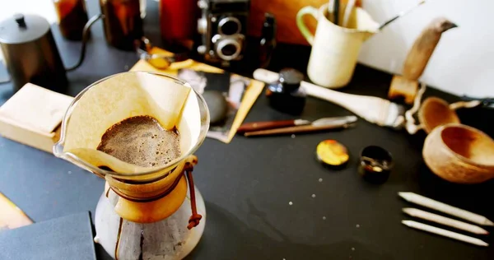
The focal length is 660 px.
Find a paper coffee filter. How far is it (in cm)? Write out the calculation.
Location: (126, 106)
Endpoints: (67, 131), (197, 99)
Size in the image = sqrt((197 - 67)^2 + (131 - 99)^2) = 134 px
Actual size: about 15.0 cm
Distance from the camera = focal length * actual size / size in the image = 660 * 15.0 / 134 = 73.9 cm
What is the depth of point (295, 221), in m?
0.834
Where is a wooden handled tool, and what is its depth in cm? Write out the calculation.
Location: (308, 127)
Endpoints: (244, 135), (356, 120)
Size in the image = sqrt((356 - 244)^2 + (135 - 120)^2) = 113 px
Actual size: about 15.8 cm
Distance from the camera = focal length * actual size / size in the image = 660 * 15.8 / 113 = 92.3 cm
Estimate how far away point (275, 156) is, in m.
0.897
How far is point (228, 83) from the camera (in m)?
0.976
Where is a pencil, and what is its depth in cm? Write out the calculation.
Location: (445, 208)
Endpoints: (398, 192), (493, 224)
Size in the image = sqrt((493 - 398)^2 + (224 - 192)^2) = 100 px
Actual size: about 12.8 cm
Distance from the camera = focal length * actual size / size in the image = 660 * 12.8 / 100 = 84.5 cm
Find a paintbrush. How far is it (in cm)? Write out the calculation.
Location: (349, 101)
Endpoints: (253, 71), (403, 119)
Size in the image = sqrt((403 - 253)^2 + (119 - 71)^2) = 157 px
Actual size: about 22.5 cm
Distance from the camera = focal length * actual size / size in the image = 660 * 22.5 / 157 = 94.6 cm
